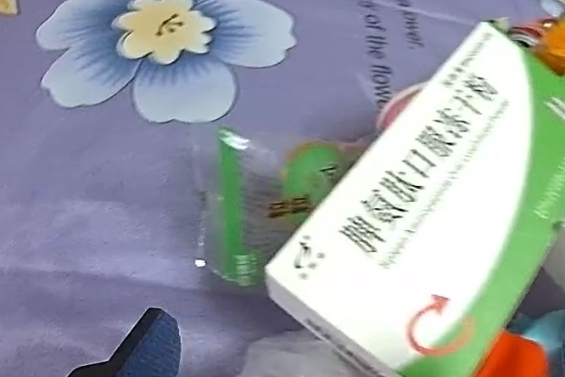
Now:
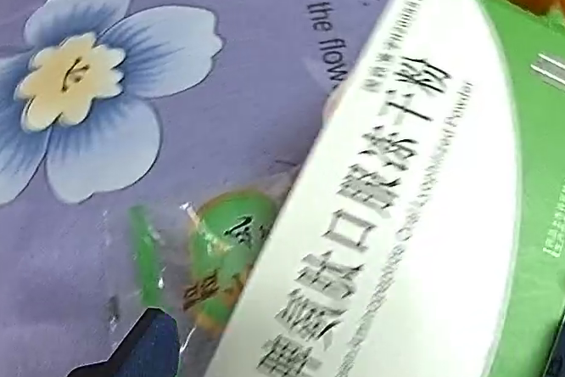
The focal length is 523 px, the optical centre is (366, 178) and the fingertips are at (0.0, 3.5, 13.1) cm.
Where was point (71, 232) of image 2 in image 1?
[148, 142]
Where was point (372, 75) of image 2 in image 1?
[448, 77]
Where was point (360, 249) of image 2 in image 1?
[423, 176]
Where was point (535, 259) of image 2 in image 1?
[529, 215]
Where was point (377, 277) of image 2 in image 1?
[431, 195]
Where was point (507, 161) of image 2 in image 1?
[522, 153]
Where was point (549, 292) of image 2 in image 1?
[535, 239]
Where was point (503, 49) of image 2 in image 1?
[531, 87]
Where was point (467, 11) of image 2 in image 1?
[514, 59]
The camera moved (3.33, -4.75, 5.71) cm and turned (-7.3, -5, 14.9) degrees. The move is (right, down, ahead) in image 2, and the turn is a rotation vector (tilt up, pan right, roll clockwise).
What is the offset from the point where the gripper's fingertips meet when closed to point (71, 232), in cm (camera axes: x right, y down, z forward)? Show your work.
Match in image 1: (148, 142)
Lens distortion: too large to triangulate
Depth ≈ 20.2 cm
Right of the camera ≈ -12.9 cm
Down from the camera ≈ 2.3 cm
From the fingertips = (right, down, depth) − fingertips = (-12.9, 2.3, 20.2) − (0.0, 3.5, 13.1) = (-12.9, -1.2, 7.1) cm
Between the fingers? no
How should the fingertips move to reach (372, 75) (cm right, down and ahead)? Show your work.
Match in image 1: (448, 77)
Lens distortion: small
Without the rotation = (448, 77) rotated by (7.3, 5, -14.9) degrees = (460, -21)
Shift in y = -21 − 75 = -96 px
Pixels from centre = -21 − 178 = -199 px
Depth = (focal length × move down − pixels from centre × move ahead) ÷ shift = (523 × (-4.75) − (-199) × 5.71) ÷ (-96) = (-2484.25 − (-1136.29)) ÷ (-96) = -1347.96 ÷ (-96) = 14.0 cm
Right of the camera = (x − centre x) × depth ÷ focal length = (372 − 366) × 14.0 ÷ 523 = 0.2 cm
Down from the camera = (y − centre y) × depth ÷ focal length = (75 − 178) × 14.0 ÷ 523 = -2.8 cm
From the fingertips = (right, down, depth) − fingertips = (0.2, -2.8, 14.0) − (0.0, 3.5, 13.1) = (0.2, -6.3, 0.9) cm
Between the fingers? no
